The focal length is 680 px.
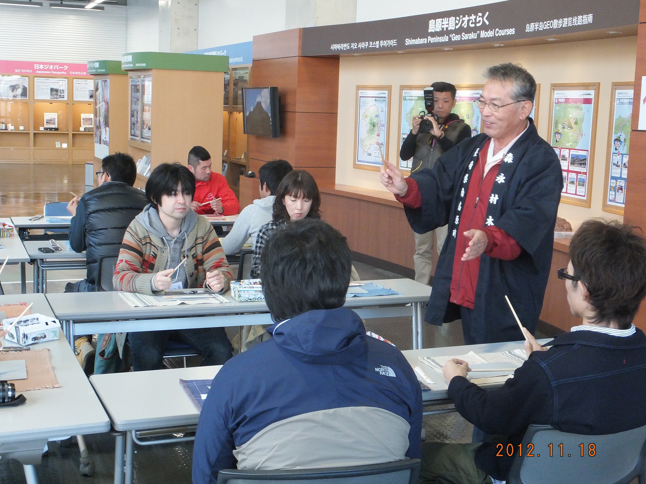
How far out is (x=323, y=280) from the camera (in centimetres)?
140

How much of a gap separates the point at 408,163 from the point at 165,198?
4.66 metres

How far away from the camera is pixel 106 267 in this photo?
3.53 metres

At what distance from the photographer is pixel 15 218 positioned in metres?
5.32

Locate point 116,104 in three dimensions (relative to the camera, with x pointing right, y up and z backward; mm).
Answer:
(-3231, 2158, -10717)

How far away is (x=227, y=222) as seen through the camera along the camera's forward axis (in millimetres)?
5420

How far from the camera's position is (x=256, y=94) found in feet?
28.7

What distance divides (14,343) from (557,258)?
386 centimetres

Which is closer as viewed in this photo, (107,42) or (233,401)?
(233,401)

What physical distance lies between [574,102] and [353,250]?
3104 mm

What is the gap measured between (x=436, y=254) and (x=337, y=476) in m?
5.41

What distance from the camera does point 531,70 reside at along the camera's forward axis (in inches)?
235

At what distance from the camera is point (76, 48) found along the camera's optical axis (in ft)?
65.5

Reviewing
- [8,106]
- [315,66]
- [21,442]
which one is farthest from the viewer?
[8,106]

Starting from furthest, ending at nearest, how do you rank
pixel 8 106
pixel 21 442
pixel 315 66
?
pixel 8 106
pixel 315 66
pixel 21 442

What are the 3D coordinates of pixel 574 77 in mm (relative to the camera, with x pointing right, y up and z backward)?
(2007, 1312, -5457)

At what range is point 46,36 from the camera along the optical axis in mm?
19645

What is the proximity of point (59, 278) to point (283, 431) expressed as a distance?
6.03 metres

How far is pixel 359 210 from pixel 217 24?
8.14 metres

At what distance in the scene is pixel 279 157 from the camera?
8.54 m

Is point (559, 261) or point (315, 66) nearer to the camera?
point (559, 261)

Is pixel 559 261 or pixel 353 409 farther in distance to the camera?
pixel 559 261

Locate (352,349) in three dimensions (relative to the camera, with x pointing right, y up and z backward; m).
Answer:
(0.06, -0.21, -1.33)
